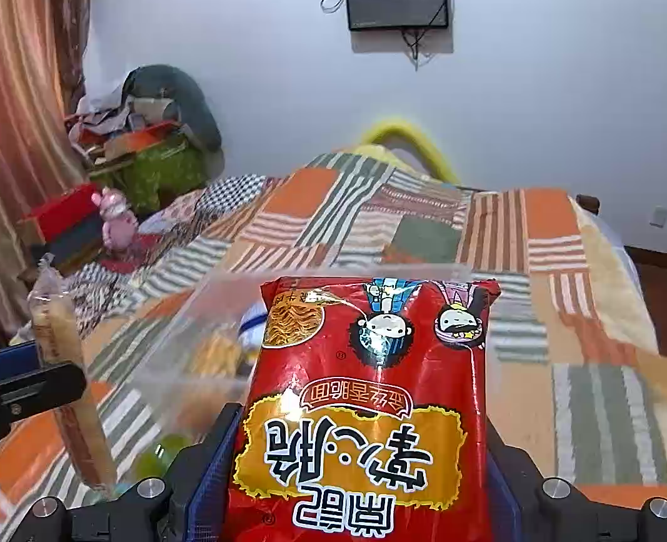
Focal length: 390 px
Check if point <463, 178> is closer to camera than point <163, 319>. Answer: No
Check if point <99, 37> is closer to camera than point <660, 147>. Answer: No
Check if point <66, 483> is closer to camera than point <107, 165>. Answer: Yes
